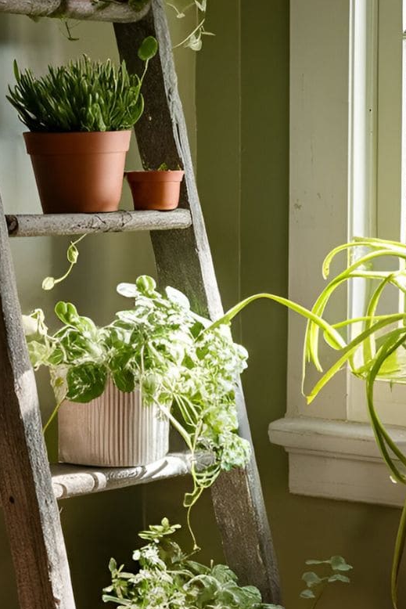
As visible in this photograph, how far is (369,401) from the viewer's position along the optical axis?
2.35m

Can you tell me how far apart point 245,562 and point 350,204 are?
68 centimetres

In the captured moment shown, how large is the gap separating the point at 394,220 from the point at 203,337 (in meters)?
0.51

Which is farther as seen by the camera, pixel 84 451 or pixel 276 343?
pixel 276 343

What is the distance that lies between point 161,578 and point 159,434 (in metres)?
0.24

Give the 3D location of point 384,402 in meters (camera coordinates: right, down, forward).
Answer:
(0.34, 0.18, 2.71)

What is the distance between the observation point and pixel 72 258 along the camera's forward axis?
2419mm

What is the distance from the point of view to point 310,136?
273cm

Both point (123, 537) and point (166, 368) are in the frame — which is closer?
point (166, 368)

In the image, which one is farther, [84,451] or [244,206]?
[244,206]

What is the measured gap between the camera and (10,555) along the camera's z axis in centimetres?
257

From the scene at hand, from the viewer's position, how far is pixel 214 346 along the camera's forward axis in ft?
7.93

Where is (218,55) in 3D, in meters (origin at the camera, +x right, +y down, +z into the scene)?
(0.03, -0.49, 2.86)

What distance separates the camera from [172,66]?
2.57 m

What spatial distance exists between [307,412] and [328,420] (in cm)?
5

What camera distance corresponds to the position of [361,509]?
269 centimetres

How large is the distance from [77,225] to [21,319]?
0.18 meters

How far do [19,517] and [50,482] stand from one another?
0.23 feet

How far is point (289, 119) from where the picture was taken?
276 centimetres

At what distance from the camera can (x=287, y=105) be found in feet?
9.11

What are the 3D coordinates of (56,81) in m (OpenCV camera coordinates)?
(-0.23, -0.36, 2.33)
